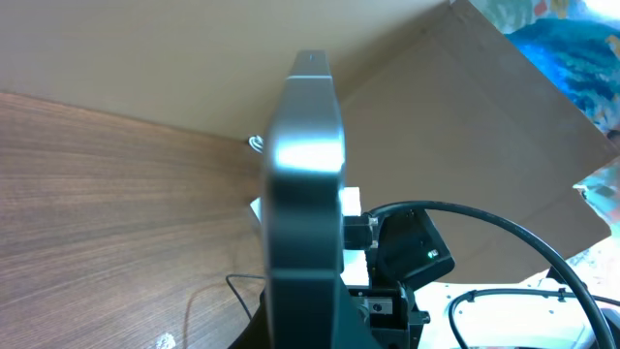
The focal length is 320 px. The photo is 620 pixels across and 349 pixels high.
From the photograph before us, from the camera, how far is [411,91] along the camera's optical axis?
1003mm

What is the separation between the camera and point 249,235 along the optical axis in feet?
2.153

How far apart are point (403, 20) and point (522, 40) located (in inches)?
65.79

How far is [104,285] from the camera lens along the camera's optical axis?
354 mm

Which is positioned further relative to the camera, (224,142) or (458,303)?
(224,142)

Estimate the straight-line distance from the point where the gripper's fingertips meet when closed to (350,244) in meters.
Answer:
0.101

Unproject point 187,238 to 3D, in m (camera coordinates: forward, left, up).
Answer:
(0.507, 0.199, -0.103)

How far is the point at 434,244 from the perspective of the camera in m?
0.258

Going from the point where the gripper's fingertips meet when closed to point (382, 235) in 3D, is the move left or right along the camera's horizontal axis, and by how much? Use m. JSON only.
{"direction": "right", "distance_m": 0.062}

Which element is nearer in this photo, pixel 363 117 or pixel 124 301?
pixel 124 301

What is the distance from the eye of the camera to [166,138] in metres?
0.633

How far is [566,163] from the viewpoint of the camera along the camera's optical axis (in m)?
0.853

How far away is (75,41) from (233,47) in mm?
251

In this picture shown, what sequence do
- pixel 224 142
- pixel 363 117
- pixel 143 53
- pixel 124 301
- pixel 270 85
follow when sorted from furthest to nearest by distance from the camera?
pixel 363 117
pixel 224 142
pixel 270 85
pixel 143 53
pixel 124 301

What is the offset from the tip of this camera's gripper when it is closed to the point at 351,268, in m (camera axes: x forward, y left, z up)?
(0.129, -0.030, -0.032)

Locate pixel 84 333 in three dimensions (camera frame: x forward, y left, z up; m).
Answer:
(0.310, 0.226, -0.158)

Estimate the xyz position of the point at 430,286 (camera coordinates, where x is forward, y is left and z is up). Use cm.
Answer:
(32.3, -12.4, -11.5)

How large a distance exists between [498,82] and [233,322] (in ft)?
3.074

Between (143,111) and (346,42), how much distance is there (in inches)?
19.90

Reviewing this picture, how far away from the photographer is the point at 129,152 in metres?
0.523

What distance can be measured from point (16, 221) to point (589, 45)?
2.720 m

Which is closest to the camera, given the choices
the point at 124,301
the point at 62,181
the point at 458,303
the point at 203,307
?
the point at 458,303

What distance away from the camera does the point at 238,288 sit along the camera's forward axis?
1.741ft

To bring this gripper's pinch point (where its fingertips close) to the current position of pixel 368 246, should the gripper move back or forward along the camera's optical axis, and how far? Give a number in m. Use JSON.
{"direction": "forward", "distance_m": 0.102}

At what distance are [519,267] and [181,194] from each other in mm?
926

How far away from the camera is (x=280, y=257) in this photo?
1.99 inches

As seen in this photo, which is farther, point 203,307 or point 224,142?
point 224,142
